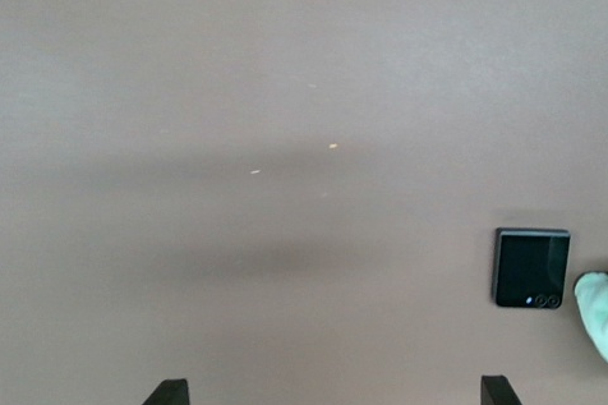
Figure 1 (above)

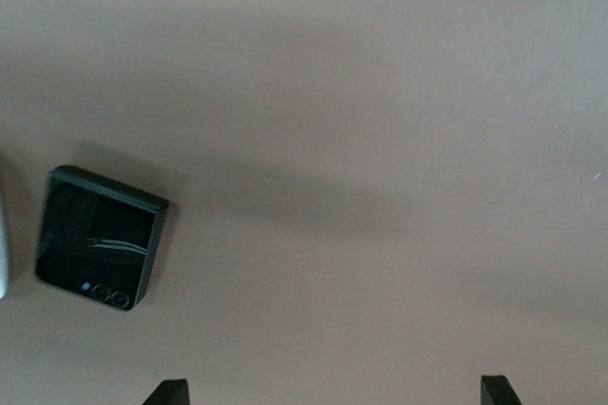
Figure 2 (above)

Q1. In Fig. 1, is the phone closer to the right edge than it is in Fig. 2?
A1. yes

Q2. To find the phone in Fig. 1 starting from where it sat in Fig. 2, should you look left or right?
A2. right

